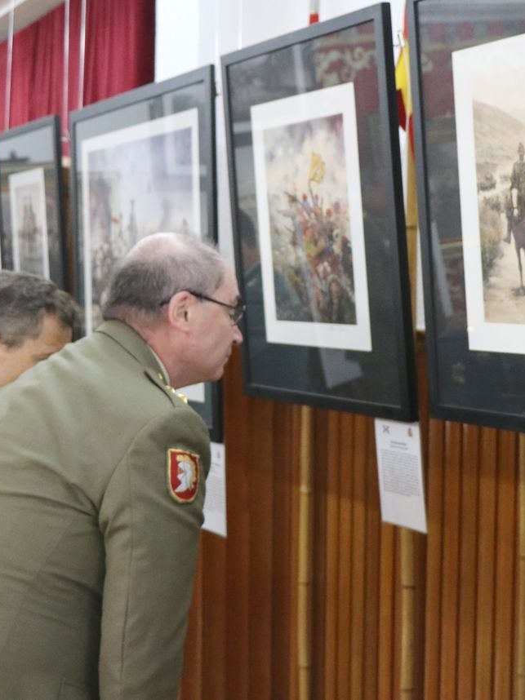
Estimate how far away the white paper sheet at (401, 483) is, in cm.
242.8
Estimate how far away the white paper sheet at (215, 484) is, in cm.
317.2
